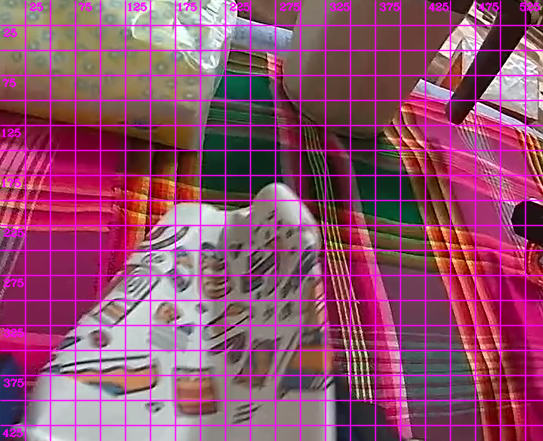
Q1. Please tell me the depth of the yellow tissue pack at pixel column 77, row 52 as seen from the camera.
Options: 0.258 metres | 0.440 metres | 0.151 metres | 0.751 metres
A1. 0.151 metres

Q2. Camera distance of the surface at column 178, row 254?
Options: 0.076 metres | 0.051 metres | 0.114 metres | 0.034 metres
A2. 0.114 metres

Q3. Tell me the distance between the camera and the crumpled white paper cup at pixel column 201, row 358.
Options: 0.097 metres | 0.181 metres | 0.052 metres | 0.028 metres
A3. 0.097 metres

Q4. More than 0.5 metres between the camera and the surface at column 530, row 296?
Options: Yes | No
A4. No

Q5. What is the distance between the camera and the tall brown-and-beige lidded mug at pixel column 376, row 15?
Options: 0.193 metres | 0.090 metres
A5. 0.193 metres

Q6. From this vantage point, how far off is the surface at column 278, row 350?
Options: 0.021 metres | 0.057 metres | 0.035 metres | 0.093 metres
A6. 0.093 metres

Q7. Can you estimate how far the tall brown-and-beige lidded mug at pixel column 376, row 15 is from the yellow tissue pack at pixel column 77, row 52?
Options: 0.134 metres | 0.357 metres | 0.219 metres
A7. 0.134 metres

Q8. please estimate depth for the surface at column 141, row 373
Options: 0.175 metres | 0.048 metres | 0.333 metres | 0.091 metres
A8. 0.091 metres

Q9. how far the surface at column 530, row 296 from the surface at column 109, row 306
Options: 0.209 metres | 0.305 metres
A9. 0.209 metres

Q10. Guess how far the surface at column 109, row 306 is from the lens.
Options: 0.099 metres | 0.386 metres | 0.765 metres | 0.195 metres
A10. 0.099 metres

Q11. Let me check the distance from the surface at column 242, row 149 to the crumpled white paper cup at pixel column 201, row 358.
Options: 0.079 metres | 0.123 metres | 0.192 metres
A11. 0.123 metres

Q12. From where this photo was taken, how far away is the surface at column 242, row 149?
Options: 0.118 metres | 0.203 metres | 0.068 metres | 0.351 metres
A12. 0.203 metres

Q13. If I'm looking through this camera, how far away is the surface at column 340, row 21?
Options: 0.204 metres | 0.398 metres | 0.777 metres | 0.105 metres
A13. 0.204 metres

